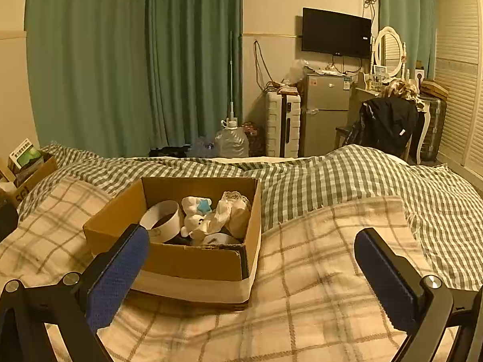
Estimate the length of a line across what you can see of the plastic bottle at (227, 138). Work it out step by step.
Real span ≈ 24.6 cm
Edges: (215, 139), (247, 138)
Span in pixels = √((247 − 215)² + (139 − 138)²) = 32 px
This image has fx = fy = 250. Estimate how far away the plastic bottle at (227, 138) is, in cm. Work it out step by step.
Distance from the camera = focal length × real span / span in pixels = 250 × 24.6 / 32 = 192.2 cm
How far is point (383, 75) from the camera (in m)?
2.114
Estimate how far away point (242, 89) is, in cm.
231.8
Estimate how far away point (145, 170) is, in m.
0.551
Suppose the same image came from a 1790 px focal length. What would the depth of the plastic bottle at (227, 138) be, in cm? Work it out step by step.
Distance from the camera = focal length × real span / span in pixels = 1790 × 24.6 / 32 = 1376.1 cm
